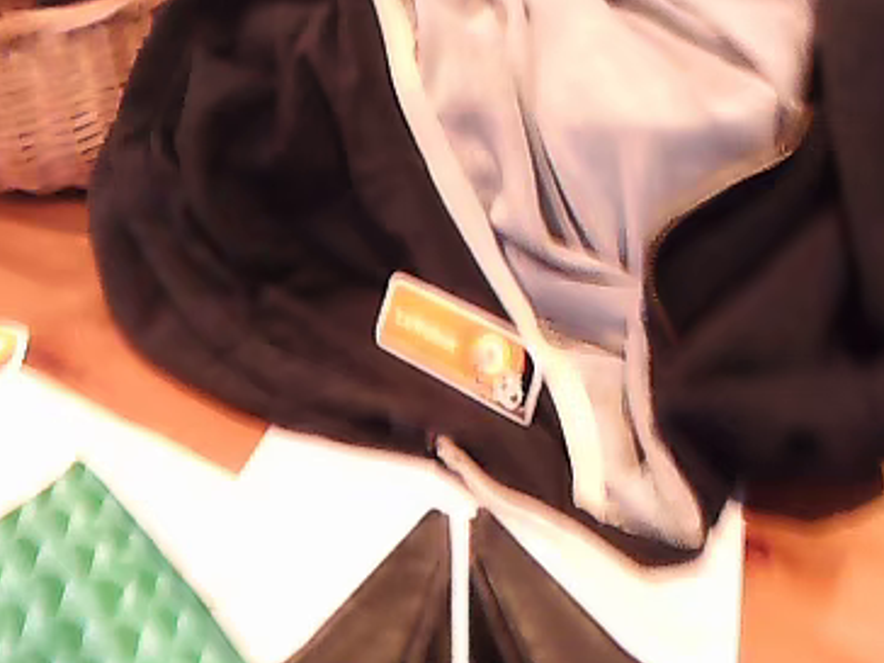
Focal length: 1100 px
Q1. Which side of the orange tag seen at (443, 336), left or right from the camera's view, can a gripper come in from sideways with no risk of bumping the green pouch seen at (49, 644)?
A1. right

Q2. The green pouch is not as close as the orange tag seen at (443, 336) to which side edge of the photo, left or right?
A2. right

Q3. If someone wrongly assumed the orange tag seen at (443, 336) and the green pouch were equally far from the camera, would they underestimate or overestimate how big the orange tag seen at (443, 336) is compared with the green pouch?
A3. underestimate

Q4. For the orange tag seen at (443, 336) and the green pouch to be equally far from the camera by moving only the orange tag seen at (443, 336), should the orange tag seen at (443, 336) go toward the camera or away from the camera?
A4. toward the camera

